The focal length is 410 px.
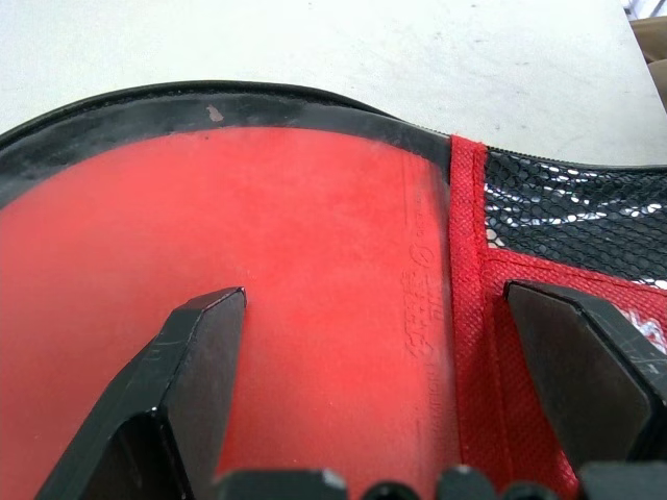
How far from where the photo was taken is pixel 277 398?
9.6 centimetres

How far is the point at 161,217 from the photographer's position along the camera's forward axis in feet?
0.38

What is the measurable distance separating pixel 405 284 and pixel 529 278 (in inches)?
1.31

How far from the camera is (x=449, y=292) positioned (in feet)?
0.36

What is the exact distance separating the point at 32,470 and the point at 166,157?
87mm

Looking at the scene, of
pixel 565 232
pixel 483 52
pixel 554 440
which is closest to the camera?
pixel 554 440

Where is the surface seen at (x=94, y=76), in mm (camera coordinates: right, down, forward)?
(-96, -71, 161)

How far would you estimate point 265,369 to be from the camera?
9.9cm

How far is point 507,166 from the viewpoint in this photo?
4.98 inches

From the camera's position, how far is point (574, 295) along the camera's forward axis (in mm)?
81

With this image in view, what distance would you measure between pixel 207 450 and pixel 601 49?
23.9 centimetres

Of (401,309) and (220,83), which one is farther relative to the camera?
(220,83)

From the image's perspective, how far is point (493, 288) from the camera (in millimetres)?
107

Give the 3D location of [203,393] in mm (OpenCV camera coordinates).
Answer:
(-24, 25, 74)

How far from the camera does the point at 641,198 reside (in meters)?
0.13

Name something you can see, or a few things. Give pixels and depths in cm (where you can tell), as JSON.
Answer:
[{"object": "table tennis paddle", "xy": [261, 241], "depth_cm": 11.6}, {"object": "mesh", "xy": [574, 198]}]

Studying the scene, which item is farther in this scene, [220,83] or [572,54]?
[572,54]

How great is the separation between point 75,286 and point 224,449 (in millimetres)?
57
